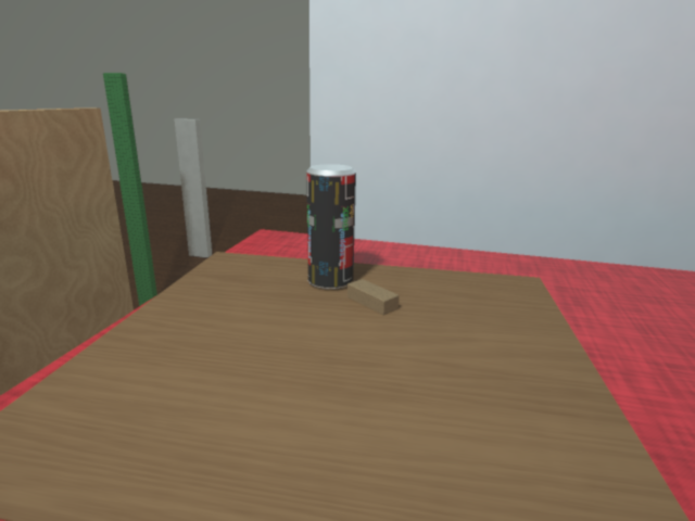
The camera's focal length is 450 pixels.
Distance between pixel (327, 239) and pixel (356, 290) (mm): 63
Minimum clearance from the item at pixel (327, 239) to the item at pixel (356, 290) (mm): 17
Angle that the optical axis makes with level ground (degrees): 20
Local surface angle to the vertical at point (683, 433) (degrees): 90
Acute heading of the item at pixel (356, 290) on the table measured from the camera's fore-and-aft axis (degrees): 42
